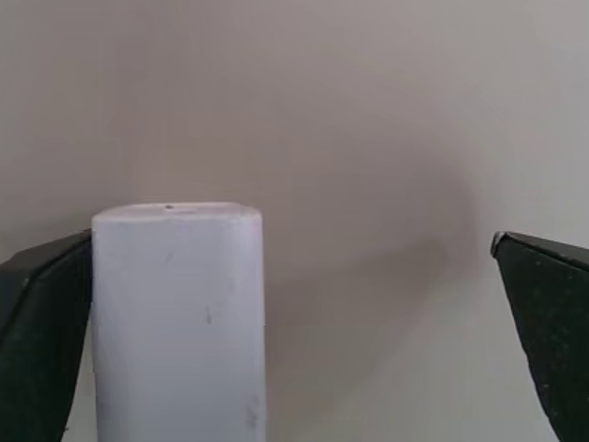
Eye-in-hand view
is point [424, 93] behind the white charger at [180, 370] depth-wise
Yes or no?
yes

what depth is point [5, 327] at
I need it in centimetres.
6.3 cm

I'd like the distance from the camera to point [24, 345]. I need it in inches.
2.6 in

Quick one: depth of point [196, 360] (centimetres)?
7.8 cm

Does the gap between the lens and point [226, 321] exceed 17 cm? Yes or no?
no

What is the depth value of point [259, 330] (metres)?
0.082 m

